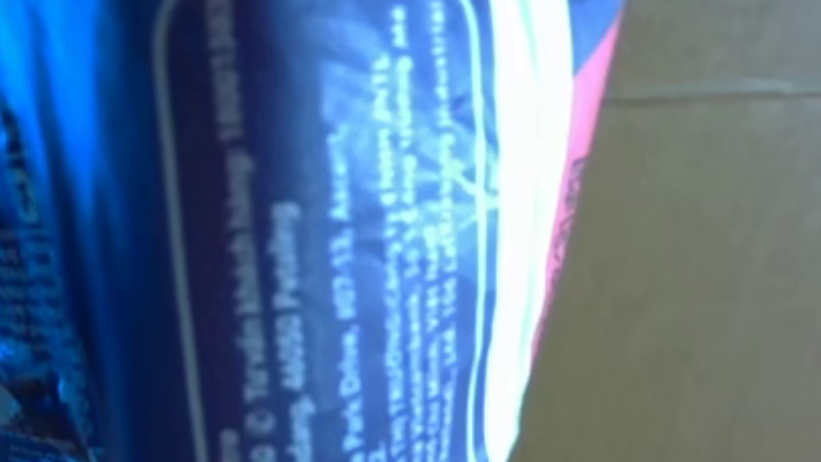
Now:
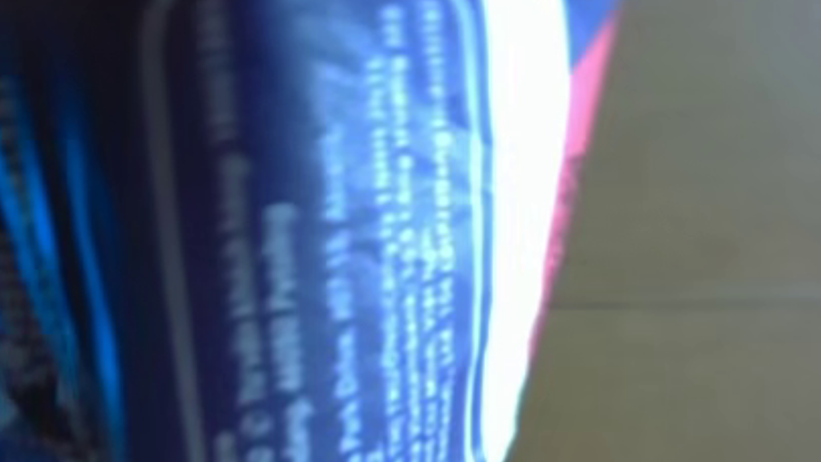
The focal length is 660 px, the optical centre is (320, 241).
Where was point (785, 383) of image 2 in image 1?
[696, 201]
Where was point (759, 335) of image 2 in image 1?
[676, 148]
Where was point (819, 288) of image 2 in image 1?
[742, 93]
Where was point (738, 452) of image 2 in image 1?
[644, 276]
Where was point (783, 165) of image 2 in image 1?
out of view
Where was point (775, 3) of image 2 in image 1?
out of view
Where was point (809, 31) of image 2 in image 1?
out of view
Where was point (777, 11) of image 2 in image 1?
out of view
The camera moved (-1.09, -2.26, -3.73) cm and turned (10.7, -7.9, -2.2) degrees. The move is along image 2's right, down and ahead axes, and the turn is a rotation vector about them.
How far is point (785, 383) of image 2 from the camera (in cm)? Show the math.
In image 1: (696, 201)
Lens distortion: small
Corrected for the turn = (696, 201) rotated by (-10.7, 7.9, 2.2) degrees = (831, 345)
Parallax in x = 831 - 785 = 46 px
Pixels from centre = 831 - 320 = 511 px
Depth = (focal length × move right - pixels from centre × move ahead) / parallax = (660 × (-1.09) - 511 × (-3.73)) / 46 = (-719.4 - (-1906.03)) / 46 = 1186.63 / 46 = 25.8 cm
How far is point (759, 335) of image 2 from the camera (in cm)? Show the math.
In image 1: (676, 148)
Lens distortion: small
Corrected for the turn = (676, 148) rotated by (-10.7, 7.9, 2.2) degrees = (802, 286)
Parallax in y = 286 - 335 = -49 px
Pixels from centre = 286 - 241 = 45 px
Depth = (focal length × move down - pixels from centre × move ahead) / parallax = (660 × (-2.26) - 45 × (-3.73)) / (-49) = (-1491.6 - (-167.85)) / (-49) = -1323.75 / (-49) = 27.0 cm
